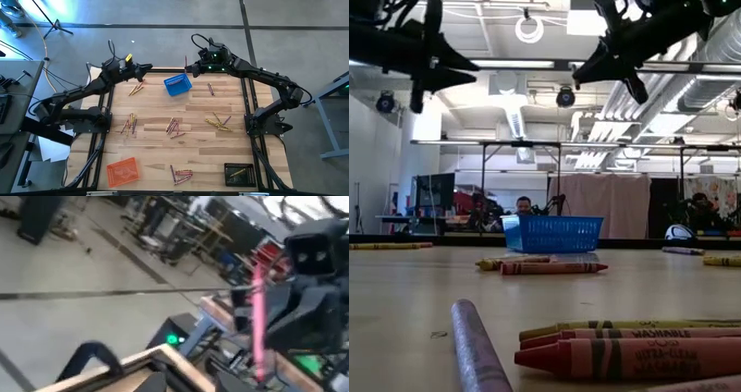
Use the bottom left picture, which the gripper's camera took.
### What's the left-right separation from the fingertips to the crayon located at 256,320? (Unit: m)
Close to 0.064 m right.

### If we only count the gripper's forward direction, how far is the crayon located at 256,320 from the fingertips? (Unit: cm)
Something like 15.2 cm.

